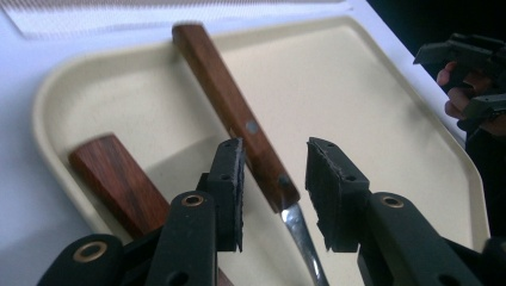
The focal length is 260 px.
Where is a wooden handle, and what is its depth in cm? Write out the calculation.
Location: (190, 38)
Edges: (183, 25), (289, 205)
Apparent size = √((289 - 183)² + (205 - 25)²) = 209 px
Actual size ≈ 9.2 cm
Distance = focal length · actual size / apparent size = 260 · 9.2 / 209 = 11.4 cm
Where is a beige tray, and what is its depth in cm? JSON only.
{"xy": [327, 92], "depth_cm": 22.6}
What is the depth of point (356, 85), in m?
0.271
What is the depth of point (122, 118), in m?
0.109
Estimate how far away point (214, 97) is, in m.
0.109
